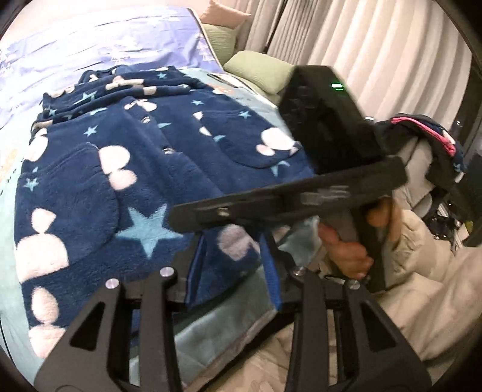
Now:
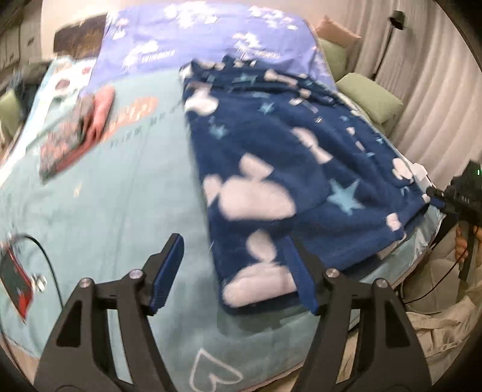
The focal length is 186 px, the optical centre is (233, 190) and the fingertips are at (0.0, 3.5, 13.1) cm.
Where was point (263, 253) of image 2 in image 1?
[44, 314]
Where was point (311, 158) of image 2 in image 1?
[104, 188]
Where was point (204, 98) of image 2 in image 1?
[38, 140]
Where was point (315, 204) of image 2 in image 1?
[94, 248]
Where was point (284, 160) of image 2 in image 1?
[72, 201]
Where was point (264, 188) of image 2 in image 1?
[42, 243]
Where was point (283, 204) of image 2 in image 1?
[55, 257]
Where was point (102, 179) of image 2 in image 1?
out of view
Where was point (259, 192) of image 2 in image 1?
[38, 249]
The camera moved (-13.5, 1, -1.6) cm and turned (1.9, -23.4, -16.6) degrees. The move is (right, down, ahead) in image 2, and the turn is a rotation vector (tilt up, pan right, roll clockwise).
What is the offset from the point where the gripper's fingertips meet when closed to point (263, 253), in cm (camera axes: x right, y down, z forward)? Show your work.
In image 1: (44, 314)
Lens distortion: too large to triangulate
Estimated depth ≈ 12.1 cm
Right of the camera ≈ 2.1 cm
Down from the camera ≈ 4.3 cm
From the fingertips = (right, down, depth) − fingertips = (2.1, 4.3, 12.1) − (0.0, 3.5, 13.1) = (2.1, 0.8, -1.0) cm
Would the fingertips close on that exact spot? maybe
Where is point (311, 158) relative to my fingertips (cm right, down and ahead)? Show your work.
In image 1: (104, 188)
Lens distortion: too large to triangulate
Estimated depth ≈ 19.6 cm
Right of the camera ≈ 8.8 cm
Down from the camera ≈ -3.7 cm
From the fingertips = (right, down, depth) − fingertips = (8.8, -3.7, 19.6) − (0.0, 3.5, 13.1) = (8.8, -7.2, 6.5) cm
Would the fingertips close on that exact spot? no
